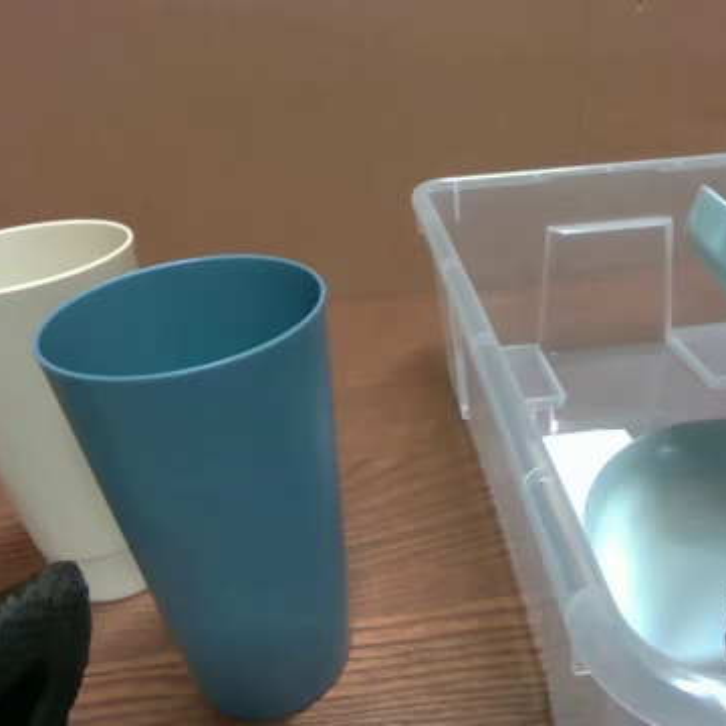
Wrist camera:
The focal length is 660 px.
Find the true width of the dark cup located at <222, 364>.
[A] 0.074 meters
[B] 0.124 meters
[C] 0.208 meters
A
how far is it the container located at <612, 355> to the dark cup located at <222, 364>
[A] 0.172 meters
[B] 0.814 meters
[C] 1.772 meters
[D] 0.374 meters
D
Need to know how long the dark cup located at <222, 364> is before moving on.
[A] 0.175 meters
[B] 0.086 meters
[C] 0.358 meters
A
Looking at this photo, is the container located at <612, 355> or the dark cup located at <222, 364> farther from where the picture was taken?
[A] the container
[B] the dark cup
A
